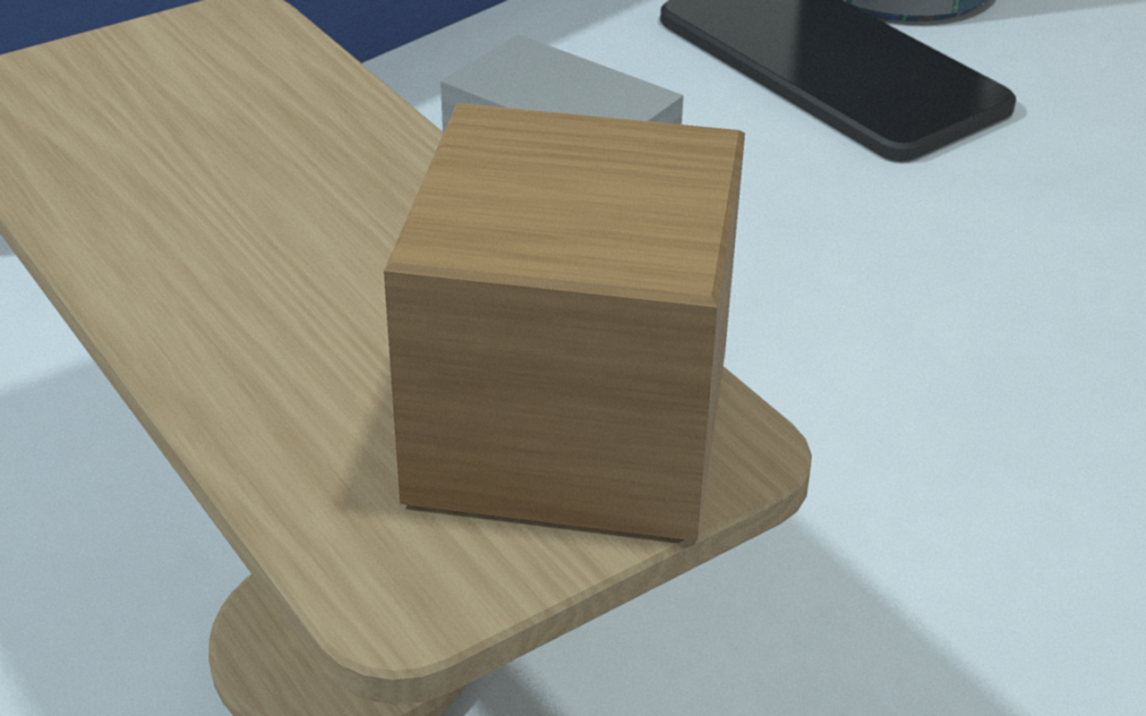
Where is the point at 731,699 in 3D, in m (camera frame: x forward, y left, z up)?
(0.418, -0.040, -0.086)

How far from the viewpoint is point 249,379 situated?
31.5 cm

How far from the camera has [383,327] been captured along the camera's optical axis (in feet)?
1.076

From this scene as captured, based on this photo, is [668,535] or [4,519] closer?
[668,535]

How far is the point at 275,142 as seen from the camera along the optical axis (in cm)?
38.1

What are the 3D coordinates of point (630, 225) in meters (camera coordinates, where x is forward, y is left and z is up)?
(0.265, -0.009, 0.021)

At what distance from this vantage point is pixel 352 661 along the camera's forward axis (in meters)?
0.261

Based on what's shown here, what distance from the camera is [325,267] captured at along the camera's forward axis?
1.127 feet

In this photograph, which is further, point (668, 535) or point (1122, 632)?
point (1122, 632)

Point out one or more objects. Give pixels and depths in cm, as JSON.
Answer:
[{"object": "phone", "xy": [846, 71], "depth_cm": 65.6}]

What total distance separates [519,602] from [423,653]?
1.8 cm

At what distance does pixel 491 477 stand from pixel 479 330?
31 mm

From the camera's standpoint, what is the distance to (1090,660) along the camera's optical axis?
0.430 m

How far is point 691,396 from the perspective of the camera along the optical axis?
26.2 cm

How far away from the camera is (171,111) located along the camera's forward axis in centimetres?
39.2

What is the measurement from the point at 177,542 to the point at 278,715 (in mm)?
77

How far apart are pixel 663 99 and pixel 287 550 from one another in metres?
0.347

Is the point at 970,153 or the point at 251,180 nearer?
the point at 251,180
